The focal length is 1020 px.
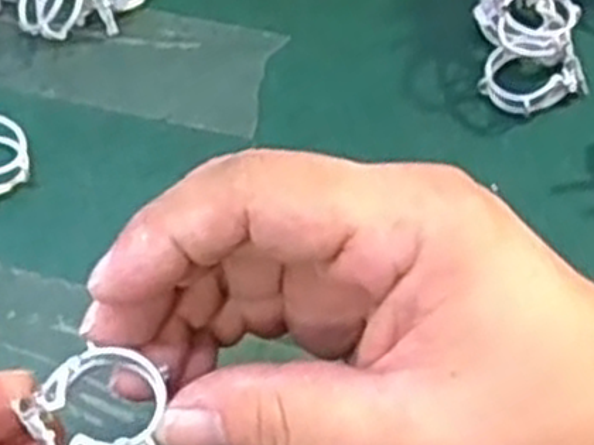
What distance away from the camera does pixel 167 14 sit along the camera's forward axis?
35.5 cm

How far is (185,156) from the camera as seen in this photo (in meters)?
0.331

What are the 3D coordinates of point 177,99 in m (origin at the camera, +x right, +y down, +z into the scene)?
(-0.040, -0.041, 0.338)

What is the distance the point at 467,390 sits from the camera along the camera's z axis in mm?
198

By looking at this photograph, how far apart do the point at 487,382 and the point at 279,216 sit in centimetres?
5.2

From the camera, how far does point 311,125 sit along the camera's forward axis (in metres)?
0.335

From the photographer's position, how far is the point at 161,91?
34.0 cm

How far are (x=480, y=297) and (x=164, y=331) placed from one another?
7.3 cm

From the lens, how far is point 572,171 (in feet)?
1.075

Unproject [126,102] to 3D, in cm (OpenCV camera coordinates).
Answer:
(-5.7, -4.0, 33.6)

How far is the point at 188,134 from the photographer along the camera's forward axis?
0.333m

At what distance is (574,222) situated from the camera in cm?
31.8

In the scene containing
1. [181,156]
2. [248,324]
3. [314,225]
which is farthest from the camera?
[181,156]

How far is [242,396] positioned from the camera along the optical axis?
0.210 meters

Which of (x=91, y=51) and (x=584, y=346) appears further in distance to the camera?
(x=91, y=51)

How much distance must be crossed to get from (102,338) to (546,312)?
9.4cm

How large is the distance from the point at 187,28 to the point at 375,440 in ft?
0.637

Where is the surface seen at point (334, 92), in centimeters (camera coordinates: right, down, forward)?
(1.2, -4.3, 34.1)

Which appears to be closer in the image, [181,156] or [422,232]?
[422,232]

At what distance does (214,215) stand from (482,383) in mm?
62

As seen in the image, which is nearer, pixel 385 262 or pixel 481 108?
pixel 385 262

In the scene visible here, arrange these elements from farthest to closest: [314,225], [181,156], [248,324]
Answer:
[181,156] > [248,324] > [314,225]

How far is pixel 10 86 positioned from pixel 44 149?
0.029m
